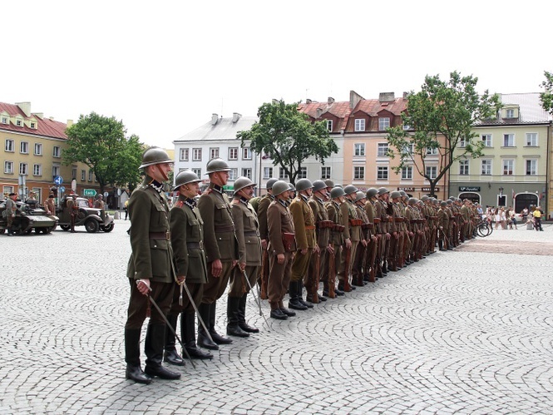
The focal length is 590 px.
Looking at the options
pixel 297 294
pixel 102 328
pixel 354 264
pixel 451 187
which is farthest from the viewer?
pixel 451 187

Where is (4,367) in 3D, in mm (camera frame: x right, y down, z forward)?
(-2577, 1513, 5570)

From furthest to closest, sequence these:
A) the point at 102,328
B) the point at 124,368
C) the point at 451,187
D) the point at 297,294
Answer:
the point at 451,187, the point at 297,294, the point at 102,328, the point at 124,368

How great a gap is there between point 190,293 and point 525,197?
59.5 meters

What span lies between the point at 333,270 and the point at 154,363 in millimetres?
5253

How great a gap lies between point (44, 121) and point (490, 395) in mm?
81849

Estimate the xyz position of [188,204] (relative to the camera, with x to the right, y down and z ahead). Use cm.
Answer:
(-90, -3, 602)

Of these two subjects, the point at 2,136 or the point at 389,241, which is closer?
the point at 389,241

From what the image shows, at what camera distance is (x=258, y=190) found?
6711 cm

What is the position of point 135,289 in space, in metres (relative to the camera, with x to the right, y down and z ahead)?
(-1.27, 0.74, 5.30)

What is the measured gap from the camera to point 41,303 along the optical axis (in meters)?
8.83

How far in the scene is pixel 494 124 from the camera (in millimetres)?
60864

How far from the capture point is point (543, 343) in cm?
713

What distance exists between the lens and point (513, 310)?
928cm

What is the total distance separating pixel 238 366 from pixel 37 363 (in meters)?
1.94

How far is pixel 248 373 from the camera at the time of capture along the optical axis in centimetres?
562

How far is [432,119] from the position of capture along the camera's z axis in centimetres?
5201

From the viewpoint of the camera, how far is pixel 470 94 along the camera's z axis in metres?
51.0

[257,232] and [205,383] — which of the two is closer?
[205,383]

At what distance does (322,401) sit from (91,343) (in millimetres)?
2960

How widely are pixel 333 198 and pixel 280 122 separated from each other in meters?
49.4

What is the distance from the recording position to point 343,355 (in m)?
6.31

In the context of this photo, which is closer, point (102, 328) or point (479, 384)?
point (479, 384)
